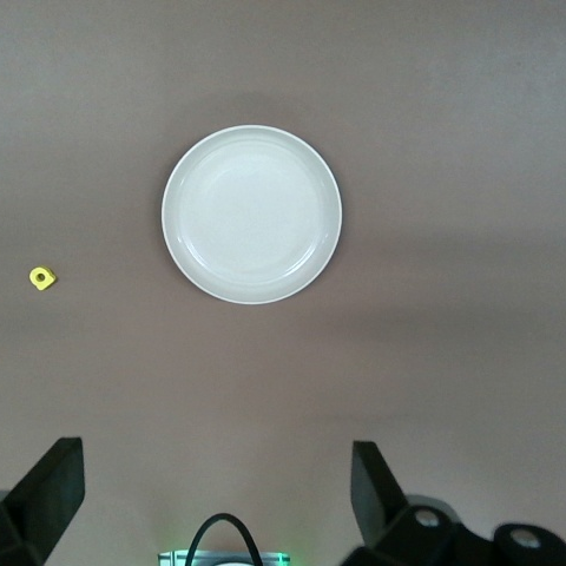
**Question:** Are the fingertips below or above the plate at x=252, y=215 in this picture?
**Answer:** below

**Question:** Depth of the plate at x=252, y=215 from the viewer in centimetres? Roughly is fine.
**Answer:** 52 cm

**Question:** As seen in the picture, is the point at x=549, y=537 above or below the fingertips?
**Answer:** below

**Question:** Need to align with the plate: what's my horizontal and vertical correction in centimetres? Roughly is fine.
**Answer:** right 2 cm, up 10 cm

